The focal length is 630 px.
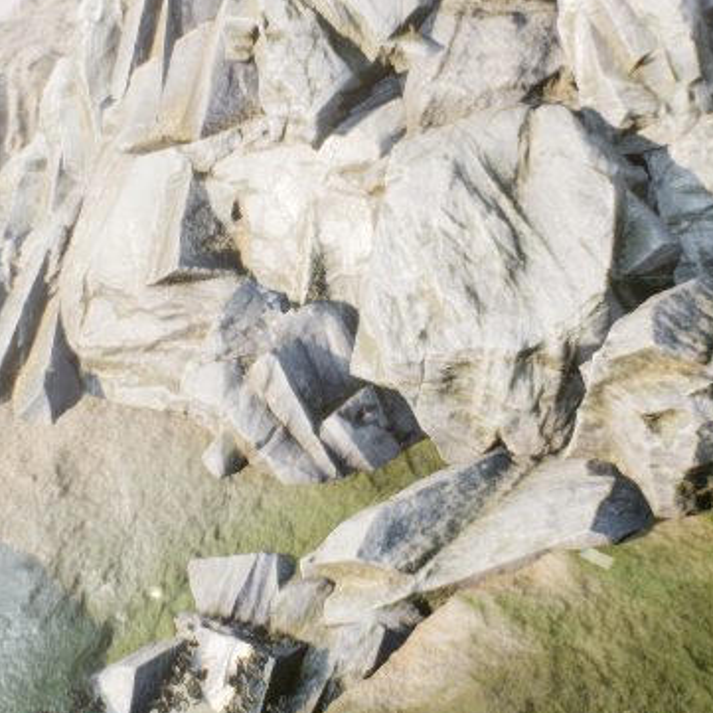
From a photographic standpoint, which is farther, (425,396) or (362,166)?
(362,166)

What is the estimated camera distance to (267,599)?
10712 mm

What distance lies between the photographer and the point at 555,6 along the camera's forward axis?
13.4m

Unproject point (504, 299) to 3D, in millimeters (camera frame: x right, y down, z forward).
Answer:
(2450, -1029, 11230)

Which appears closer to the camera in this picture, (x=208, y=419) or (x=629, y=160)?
(x=629, y=160)

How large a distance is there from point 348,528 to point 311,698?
2.46m

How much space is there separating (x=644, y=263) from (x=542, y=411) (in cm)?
290

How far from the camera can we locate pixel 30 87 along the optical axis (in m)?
27.1

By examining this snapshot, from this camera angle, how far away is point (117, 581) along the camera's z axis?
11.9 meters

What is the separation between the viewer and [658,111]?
11.8 m

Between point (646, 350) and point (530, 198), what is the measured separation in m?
4.03

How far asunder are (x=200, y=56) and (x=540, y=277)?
12.8 m

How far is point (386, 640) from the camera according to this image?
9537 millimetres

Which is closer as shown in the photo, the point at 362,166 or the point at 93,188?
the point at 362,166

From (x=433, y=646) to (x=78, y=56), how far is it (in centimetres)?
2167

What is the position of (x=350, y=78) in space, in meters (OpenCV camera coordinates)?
(-0.17, -6.58, 14.48)

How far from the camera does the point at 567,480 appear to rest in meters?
10.5

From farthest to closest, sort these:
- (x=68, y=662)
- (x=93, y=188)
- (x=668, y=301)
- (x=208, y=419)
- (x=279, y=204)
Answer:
(x=93, y=188) → (x=279, y=204) → (x=208, y=419) → (x=68, y=662) → (x=668, y=301)

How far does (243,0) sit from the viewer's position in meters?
17.6

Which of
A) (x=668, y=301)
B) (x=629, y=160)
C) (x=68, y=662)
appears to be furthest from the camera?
(x=629, y=160)

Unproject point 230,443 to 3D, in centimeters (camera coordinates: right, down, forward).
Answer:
(-275, 182, 1346)

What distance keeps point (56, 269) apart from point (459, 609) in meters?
15.3

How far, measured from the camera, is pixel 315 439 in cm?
1268
